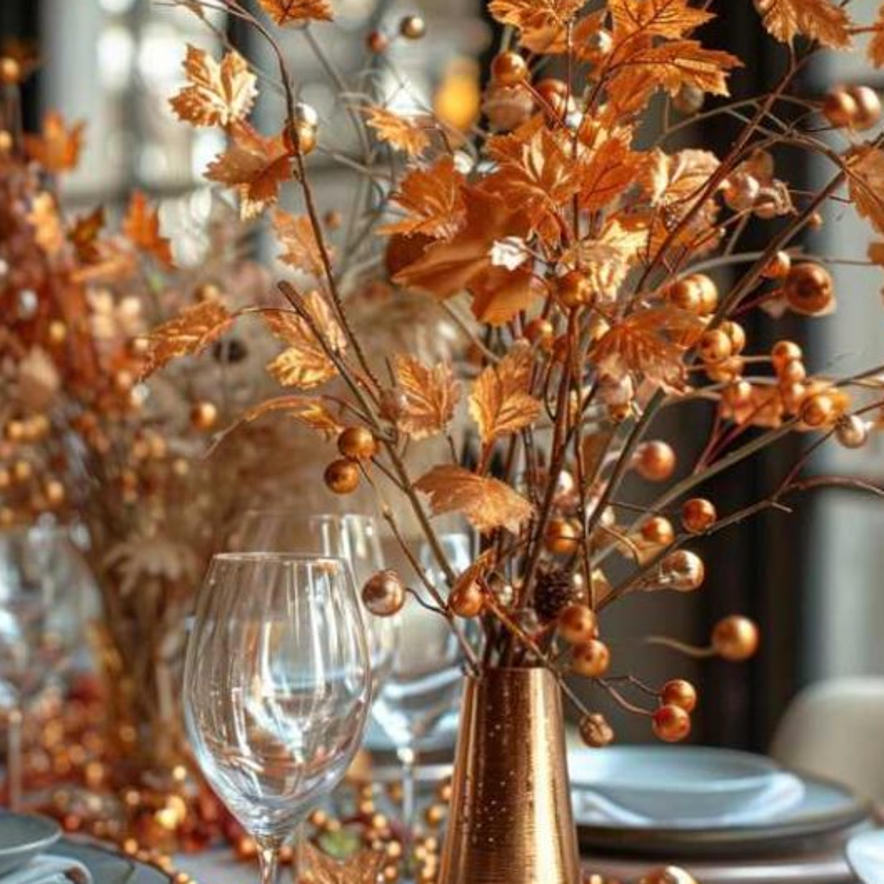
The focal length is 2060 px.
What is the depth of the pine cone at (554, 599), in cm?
90.8
